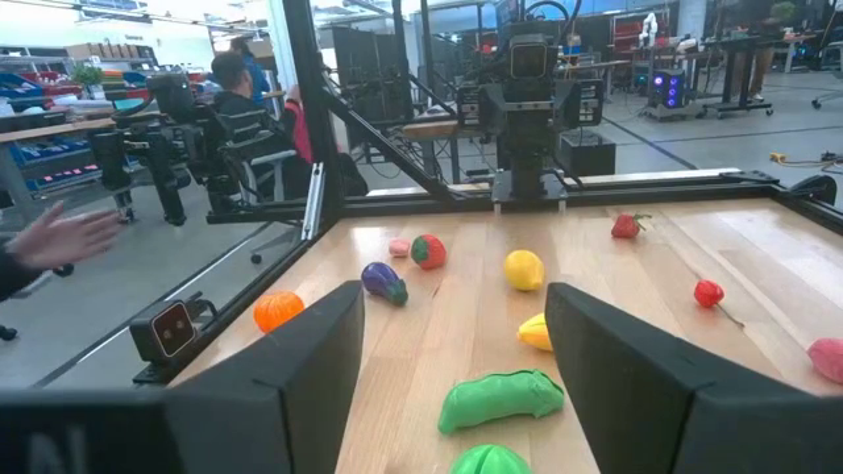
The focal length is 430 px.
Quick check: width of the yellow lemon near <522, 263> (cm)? Roughly 4.1 centimetres.
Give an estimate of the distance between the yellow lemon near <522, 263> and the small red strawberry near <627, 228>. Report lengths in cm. Roughly 20.5 centimetres.
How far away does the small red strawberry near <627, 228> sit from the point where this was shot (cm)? Roughly 57.8 centimetres.
